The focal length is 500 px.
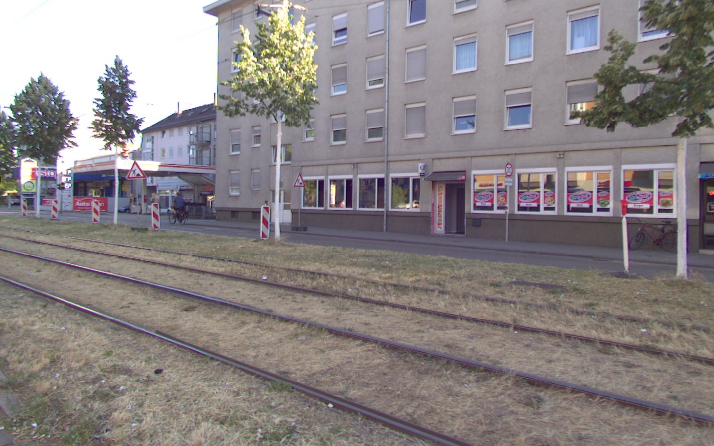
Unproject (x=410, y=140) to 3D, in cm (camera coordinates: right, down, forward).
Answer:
(257, -392, 2390)

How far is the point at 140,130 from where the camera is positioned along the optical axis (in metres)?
22.3

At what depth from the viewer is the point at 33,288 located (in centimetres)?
743

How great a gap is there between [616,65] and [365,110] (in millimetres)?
18692

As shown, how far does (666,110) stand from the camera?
8919 millimetres

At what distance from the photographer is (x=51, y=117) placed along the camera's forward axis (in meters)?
28.1

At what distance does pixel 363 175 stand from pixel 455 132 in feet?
18.6

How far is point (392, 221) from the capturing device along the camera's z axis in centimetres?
2477

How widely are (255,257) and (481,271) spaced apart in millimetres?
5409

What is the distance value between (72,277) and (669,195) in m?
18.2

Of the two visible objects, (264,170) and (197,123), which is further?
(197,123)

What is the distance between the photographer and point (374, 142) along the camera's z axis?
2523 cm

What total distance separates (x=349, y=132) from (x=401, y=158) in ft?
12.2

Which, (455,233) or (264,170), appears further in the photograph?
(264,170)

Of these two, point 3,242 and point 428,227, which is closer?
point 3,242

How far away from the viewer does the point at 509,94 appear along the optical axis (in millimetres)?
20813

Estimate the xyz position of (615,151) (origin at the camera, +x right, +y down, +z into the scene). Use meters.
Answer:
(9.53, -2.57, 18.28)

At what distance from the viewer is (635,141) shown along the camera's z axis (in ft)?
58.3

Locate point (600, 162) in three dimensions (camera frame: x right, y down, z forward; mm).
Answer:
(9164, -2220, 18653)

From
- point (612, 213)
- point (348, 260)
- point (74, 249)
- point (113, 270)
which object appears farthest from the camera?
point (612, 213)

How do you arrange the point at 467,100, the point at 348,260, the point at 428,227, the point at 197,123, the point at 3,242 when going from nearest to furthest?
the point at 348,260 < the point at 3,242 < the point at 467,100 < the point at 428,227 < the point at 197,123

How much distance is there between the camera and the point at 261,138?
31.0 metres

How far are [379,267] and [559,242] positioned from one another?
1167 centimetres
